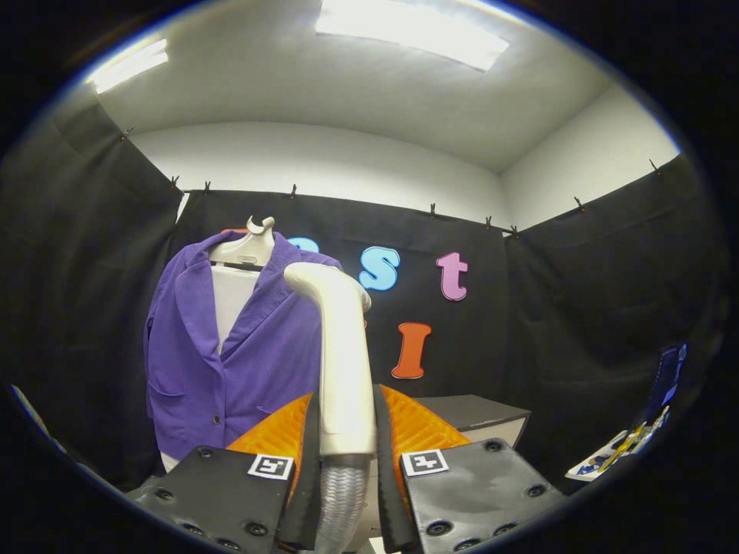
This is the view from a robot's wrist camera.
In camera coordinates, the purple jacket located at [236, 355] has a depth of 401 millimeters.
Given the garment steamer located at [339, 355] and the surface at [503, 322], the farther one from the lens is the surface at [503, 322].
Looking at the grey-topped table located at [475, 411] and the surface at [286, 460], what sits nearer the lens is the surface at [286, 460].
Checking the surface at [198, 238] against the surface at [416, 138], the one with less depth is the surface at [198, 238].
